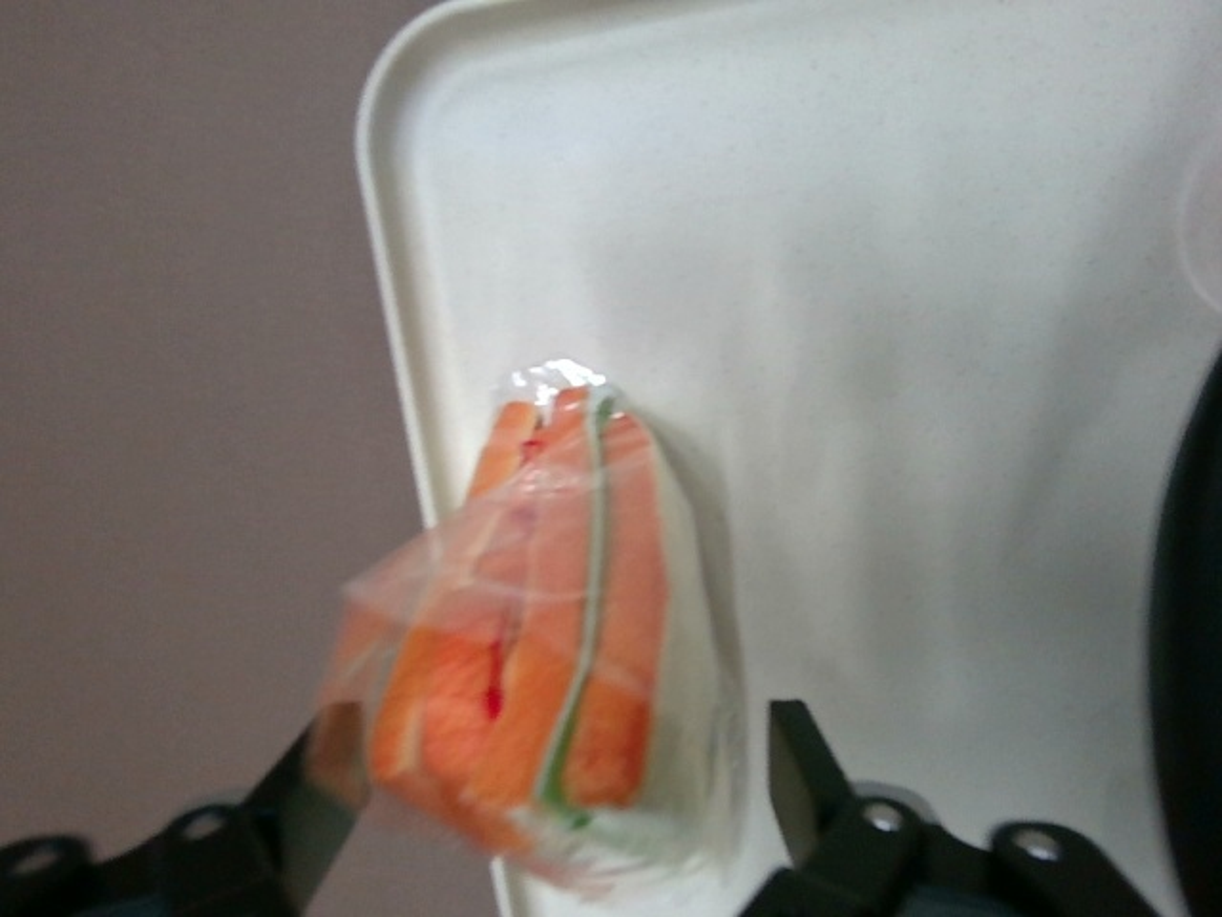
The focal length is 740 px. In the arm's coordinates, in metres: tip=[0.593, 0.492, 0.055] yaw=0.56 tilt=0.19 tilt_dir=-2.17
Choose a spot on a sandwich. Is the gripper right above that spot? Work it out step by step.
Sandwich: pixel (554, 650)
Where the gripper would land: (573, 712)
Gap right in the picture ≈ 0.005 m, after correcting for the viewing angle (in raw pixels, the point is left of the landing spot)
Gap up in the picture ≈ 0.029 m
Picture right, in the arm's axes = (cos(yaw), sin(yaw)) = (cos(0.56), sin(0.56)) = (0.847, 0.531)
Picture up, in the arm's axes = (-sin(yaw), cos(yaw)) = (-0.531, 0.847)
Move = gap right × picture right + gap up × picture up = 0.005 × (0.847, 0.531) + 0.029 × (-0.531, 0.847) = (-0.011, 0.027) m
Target = tip + move = (0.593, 0.492) + (-0.011, 0.027) = (0.582, 0.519) m
Length of the move = √((-0.011)² + 0.027²) = 0.029 m
Lined up (within 0.02 m)? 0.029 ≥ 0.02, so no
